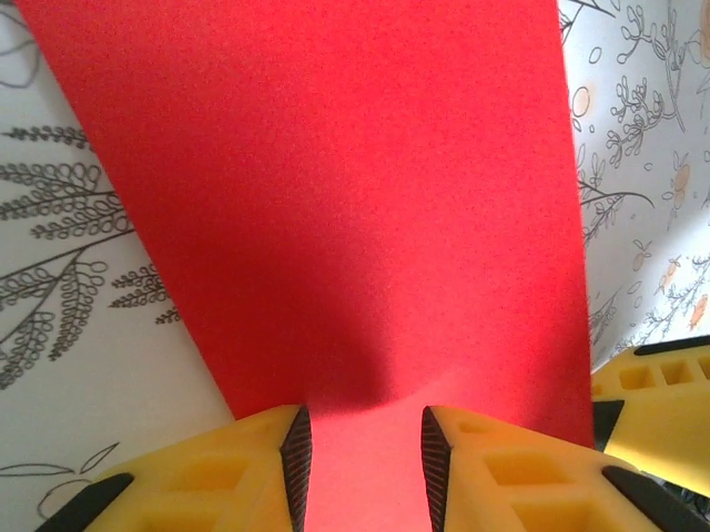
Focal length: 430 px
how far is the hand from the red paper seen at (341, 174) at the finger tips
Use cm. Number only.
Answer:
5.3
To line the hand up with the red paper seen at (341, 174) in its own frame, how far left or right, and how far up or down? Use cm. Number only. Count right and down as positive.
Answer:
[-0.5, -5.2]
